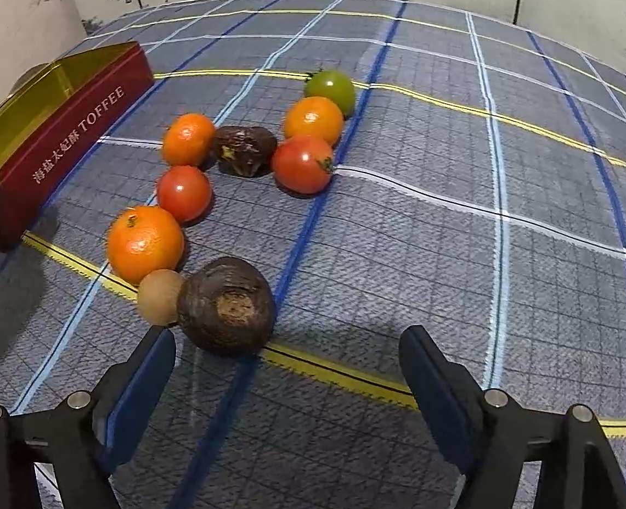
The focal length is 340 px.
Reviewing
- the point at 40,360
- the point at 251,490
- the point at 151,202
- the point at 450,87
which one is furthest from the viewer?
the point at 450,87

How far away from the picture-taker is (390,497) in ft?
0.338

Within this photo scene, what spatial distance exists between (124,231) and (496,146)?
0.239 meters

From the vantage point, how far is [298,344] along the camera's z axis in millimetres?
139

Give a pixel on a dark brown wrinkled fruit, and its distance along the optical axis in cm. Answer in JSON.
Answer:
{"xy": [227, 305], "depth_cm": 12.7}

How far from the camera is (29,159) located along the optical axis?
17.7 centimetres

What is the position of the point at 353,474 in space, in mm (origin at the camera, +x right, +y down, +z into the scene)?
(17, 85, 109)

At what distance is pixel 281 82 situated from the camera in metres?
0.263

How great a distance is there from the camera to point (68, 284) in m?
0.161

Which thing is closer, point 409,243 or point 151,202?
point 409,243

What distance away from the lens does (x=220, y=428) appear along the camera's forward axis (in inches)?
4.74

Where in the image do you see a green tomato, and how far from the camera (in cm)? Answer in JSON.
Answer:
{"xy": [330, 90], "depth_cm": 20.3}

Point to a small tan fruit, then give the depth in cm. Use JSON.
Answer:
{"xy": [159, 297], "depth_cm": 13.2}

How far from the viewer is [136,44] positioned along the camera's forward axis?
24.7cm

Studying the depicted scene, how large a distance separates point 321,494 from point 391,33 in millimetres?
422

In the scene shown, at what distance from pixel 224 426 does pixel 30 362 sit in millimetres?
121

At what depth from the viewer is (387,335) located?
14.0 centimetres

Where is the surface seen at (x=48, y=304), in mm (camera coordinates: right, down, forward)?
(-156, 32, 153)

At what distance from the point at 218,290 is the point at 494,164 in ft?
0.616

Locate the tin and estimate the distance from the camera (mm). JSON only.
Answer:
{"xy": [71, 141], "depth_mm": 213}
